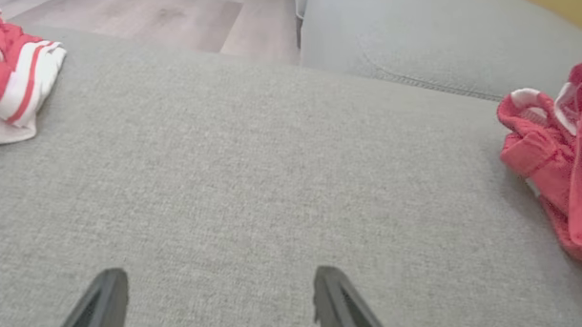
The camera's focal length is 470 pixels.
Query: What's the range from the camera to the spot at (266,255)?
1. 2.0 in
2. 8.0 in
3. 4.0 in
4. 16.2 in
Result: 2.
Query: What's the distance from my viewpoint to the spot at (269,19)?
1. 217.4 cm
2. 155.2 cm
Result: 1.
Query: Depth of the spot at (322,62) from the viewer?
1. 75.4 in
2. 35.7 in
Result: 2.
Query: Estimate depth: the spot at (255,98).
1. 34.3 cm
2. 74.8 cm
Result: 1.
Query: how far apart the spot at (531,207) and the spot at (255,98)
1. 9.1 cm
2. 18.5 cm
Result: 2.
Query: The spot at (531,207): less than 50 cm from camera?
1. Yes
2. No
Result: 1.
